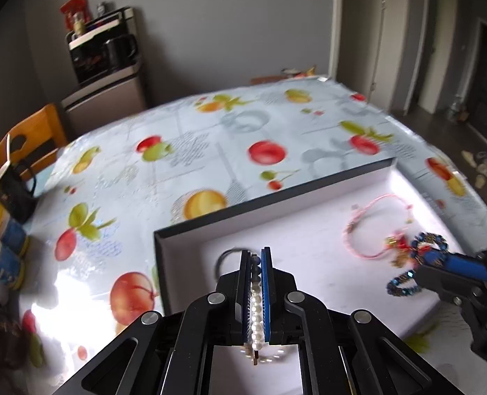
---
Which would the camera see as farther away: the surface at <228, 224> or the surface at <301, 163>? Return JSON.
{"estimate": "surface at <301, 163>"}

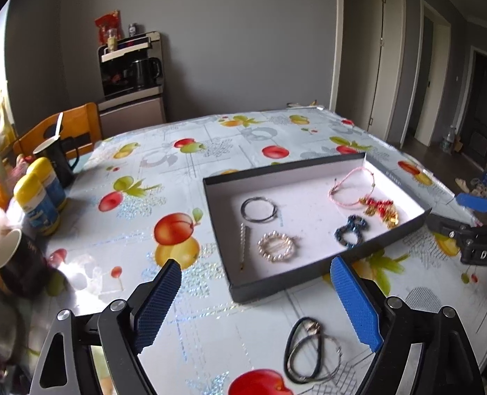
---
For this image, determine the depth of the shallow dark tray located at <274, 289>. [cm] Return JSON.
{"estimate_cm": 19.3}

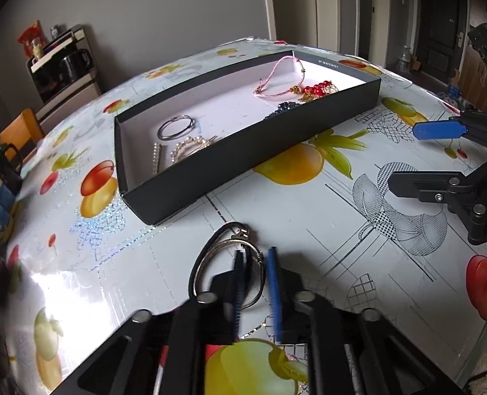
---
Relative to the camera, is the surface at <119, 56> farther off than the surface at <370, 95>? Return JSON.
{"estimate": true}

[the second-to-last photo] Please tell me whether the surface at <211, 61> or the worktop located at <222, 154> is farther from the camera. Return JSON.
{"estimate": "surface at <211, 61>"}

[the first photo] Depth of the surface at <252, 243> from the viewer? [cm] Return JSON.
{"estimate_cm": 21.1}

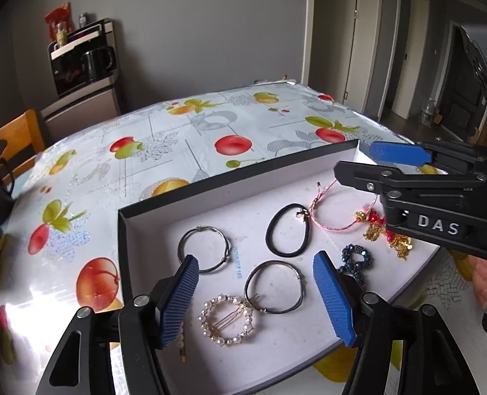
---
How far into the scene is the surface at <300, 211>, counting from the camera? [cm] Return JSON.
{"estimate_cm": 20.8}

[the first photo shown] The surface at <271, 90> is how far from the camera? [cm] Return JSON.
{"estimate_cm": 47.7}

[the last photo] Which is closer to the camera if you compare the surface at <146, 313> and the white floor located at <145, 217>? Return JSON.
{"estimate": "surface at <146, 313>"}

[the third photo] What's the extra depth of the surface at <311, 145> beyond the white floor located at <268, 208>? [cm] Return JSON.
{"estimate_cm": 3.6}

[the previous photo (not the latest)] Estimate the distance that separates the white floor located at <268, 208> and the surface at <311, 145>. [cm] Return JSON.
{"estimate_cm": 8.2}

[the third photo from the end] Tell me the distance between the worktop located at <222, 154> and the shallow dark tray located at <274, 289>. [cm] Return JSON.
{"estimate_cm": 30.8}

